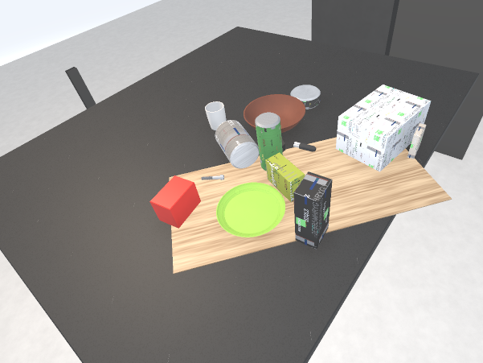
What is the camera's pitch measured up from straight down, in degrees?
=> 45
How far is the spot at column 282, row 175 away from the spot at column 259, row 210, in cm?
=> 8.7
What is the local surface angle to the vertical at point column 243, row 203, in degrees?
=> 90
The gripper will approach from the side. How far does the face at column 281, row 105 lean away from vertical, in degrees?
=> 44
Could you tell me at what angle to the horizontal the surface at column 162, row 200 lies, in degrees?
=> 1
